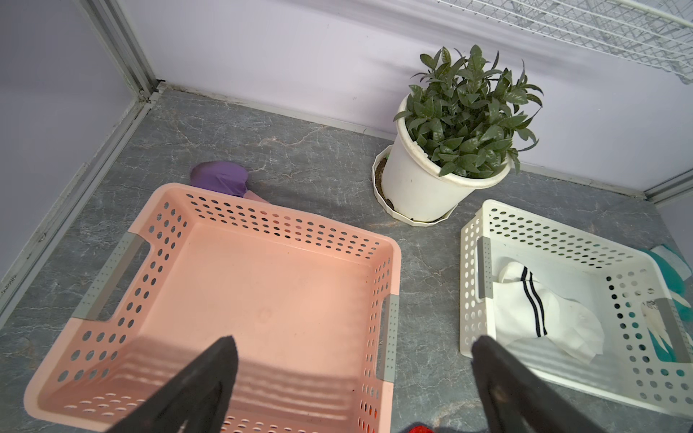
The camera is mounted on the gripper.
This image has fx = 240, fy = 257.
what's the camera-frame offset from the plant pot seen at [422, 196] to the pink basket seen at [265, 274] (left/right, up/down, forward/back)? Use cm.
22.3 centimetres to the left, 10.3 centimetres down, 1.8 centimetres back

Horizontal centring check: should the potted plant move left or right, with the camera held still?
Left

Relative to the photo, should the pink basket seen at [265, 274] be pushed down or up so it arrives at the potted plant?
Up

